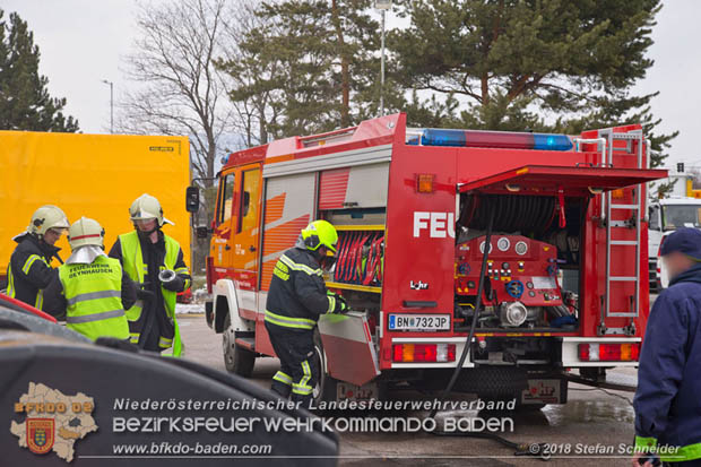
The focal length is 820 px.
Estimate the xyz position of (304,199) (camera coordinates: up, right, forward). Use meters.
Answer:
(0.34, -0.46, 8.25)

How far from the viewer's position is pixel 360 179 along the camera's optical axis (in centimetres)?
722

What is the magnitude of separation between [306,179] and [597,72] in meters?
15.6

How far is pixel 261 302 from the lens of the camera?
9.00 meters

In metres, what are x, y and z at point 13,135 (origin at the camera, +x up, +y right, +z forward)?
(1.46, -5.01, 12.13)

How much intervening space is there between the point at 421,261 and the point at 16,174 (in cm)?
786

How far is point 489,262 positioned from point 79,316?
11.4 ft

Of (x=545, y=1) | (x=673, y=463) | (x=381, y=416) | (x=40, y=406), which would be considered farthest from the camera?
(x=545, y=1)

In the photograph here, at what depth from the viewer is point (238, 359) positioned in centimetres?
1000

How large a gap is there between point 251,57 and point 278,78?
7.86ft

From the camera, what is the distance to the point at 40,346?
6.00 ft

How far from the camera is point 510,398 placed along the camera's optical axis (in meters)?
7.89

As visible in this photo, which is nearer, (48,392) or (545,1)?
(48,392)

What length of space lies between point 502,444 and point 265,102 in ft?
92.5

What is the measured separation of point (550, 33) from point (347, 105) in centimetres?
900

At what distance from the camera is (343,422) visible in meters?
7.87

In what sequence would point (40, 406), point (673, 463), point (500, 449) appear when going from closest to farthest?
point (40, 406) → point (673, 463) → point (500, 449)

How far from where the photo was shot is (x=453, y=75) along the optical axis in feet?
76.7

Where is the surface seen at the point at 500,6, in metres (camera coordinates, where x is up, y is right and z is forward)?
(6.08, 4.01, 21.86)

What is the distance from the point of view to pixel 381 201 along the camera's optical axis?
6859 millimetres

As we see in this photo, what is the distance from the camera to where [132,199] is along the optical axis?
12445mm

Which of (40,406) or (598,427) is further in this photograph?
(598,427)
